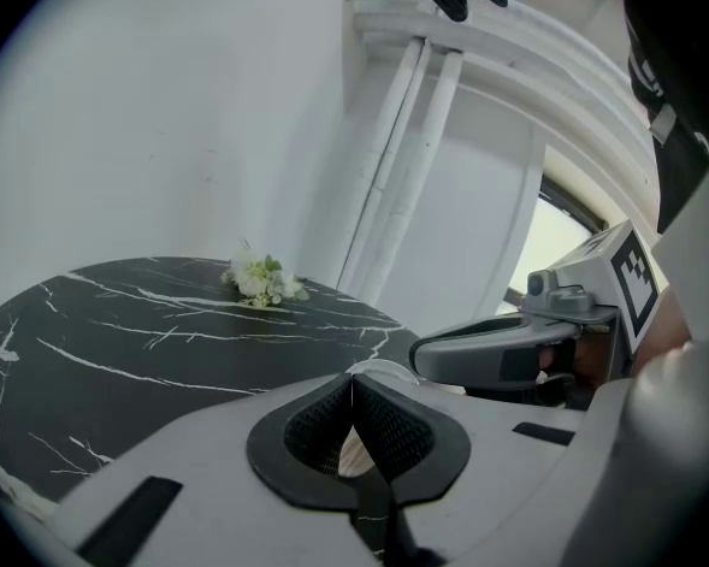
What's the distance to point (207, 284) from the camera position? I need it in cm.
29.6
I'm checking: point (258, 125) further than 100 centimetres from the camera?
Nope.
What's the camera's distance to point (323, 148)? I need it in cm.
78.0
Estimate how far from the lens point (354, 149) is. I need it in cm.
80.7
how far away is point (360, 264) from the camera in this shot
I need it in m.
0.750
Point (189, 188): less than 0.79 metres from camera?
Yep.
